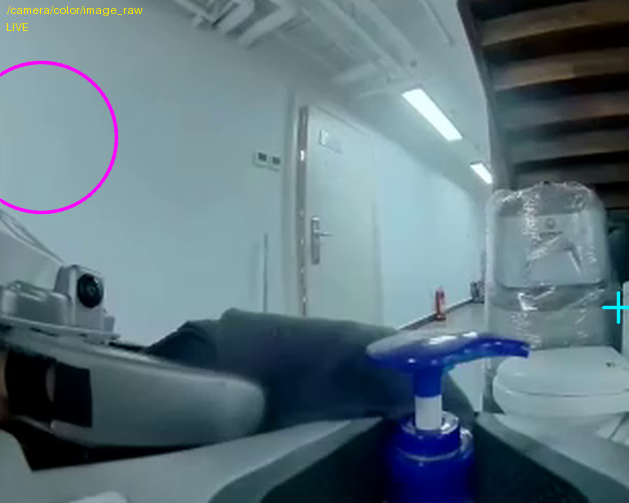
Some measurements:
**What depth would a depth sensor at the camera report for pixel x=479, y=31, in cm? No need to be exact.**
125cm

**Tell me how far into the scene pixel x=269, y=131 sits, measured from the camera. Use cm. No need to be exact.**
209cm

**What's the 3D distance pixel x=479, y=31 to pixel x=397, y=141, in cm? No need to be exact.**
191cm

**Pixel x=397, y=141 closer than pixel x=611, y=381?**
no

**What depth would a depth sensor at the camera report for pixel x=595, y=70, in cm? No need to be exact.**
100cm

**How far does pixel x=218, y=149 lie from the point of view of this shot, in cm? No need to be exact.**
185cm

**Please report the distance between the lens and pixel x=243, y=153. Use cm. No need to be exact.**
196cm

